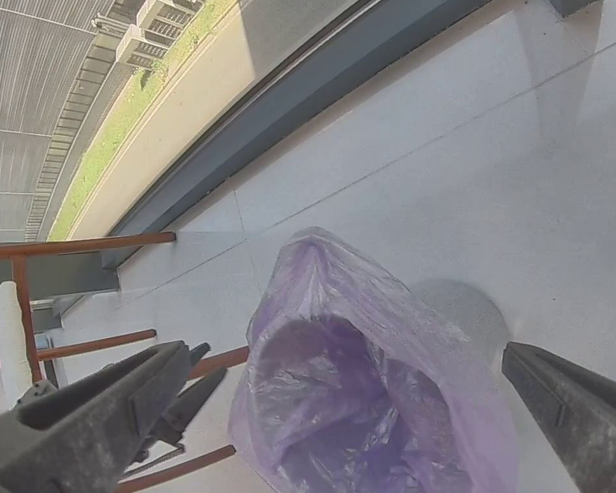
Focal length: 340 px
**Question:** What's the camera depth reading for point (529, 223) in millimetres?
**Answer:** 326mm

**Question:** Camera distance of point (527, 475) in millimetres?
**Answer:** 347mm

**Question:** Point (450, 261): more than 810mm from the lens or not?
**Answer:** No

**Question:** Could you check if point (505, 193) is closer to the camera than 800mm?
**Answer:** Yes

